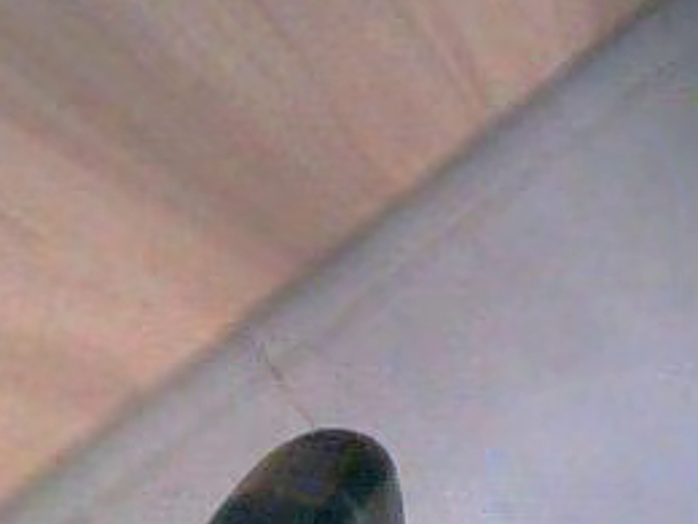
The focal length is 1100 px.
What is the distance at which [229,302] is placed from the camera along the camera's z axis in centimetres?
69.4

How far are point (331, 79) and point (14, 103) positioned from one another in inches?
6.55

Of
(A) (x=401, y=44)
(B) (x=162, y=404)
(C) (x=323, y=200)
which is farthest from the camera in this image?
(B) (x=162, y=404)

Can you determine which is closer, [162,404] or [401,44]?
[401,44]

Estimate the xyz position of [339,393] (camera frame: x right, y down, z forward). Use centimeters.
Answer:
(-0.5, 9.1, 75.3)

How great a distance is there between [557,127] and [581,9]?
0.341 ft

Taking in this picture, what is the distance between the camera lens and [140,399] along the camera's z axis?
751mm

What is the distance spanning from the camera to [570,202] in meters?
0.731

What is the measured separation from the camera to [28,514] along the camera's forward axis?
77.6 centimetres

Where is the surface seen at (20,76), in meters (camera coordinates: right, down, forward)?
(-0.119, -0.067, 0.435)

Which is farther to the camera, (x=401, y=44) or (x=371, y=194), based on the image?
(x=371, y=194)

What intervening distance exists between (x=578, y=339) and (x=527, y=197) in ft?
0.339

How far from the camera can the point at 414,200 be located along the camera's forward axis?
0.745 m

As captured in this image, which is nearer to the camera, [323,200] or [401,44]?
[401,44]

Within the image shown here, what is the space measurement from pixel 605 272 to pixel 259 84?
0.292 metres

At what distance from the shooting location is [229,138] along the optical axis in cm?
55.2

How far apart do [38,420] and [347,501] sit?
623 mm

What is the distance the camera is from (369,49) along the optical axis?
0.555m

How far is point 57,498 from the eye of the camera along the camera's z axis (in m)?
0.772

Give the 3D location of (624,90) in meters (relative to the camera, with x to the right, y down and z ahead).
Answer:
(0.184, -0.114, 0.731)

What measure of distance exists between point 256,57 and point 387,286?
10.87 inches

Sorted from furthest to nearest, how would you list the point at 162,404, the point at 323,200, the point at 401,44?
the point at 162,404 > the point at 323,200 > the point at 401,44

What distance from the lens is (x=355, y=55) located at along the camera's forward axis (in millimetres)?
554
